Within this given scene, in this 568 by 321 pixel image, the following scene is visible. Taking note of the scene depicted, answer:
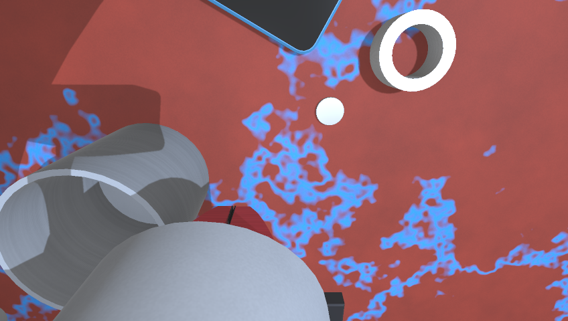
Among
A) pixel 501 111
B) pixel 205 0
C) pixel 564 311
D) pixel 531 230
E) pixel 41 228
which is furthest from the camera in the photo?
pixel 564 311

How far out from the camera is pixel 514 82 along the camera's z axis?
0.21 meters

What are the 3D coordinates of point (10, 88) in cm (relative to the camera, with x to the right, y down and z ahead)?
(-18.3, -4.8, 20.0)

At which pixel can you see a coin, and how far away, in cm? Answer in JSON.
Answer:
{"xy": [329, 111], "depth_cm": 21.2}

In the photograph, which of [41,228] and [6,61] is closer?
[41,228]

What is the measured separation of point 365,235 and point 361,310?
8.3 cm

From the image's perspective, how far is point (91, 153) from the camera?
0.15 metres

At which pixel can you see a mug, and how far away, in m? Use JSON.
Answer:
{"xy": [96, 213], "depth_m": 0.210}

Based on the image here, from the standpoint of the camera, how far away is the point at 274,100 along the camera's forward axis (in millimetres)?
210

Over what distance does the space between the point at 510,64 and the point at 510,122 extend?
0.04 metres

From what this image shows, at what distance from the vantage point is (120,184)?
132 millimetres

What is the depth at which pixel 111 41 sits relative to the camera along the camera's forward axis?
19.3 centimetres

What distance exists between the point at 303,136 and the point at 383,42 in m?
0.08

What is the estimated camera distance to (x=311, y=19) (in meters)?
0.19

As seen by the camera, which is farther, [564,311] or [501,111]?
[564,311]

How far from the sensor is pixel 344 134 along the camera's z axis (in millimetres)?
221

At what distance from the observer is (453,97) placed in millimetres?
215

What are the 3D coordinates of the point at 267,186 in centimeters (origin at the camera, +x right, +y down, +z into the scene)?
(-1.3, 2.1, 23.3)

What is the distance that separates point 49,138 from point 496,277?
38.6cm
